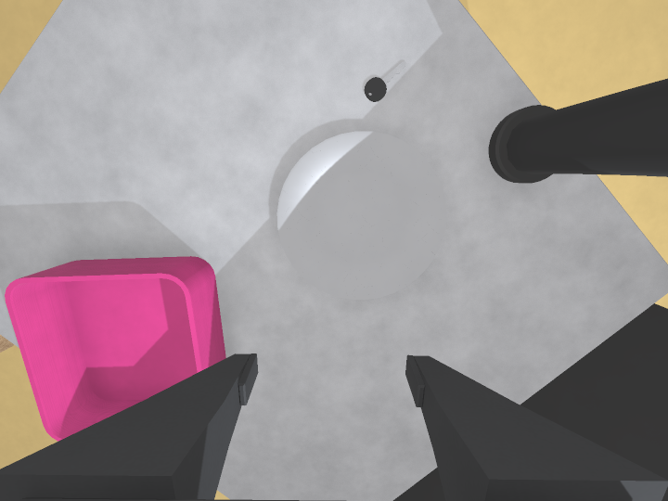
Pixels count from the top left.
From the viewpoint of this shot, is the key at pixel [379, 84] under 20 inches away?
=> Yes
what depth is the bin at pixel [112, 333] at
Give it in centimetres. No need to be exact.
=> About 45 centimetres
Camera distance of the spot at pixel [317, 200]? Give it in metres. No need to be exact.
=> About 0.40 metres
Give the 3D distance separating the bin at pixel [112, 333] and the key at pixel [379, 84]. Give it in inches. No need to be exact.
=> About 20 inches
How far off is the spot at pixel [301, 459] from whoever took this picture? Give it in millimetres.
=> About 503 millimetres
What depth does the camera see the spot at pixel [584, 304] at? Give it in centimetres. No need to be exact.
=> About 44 centimetres
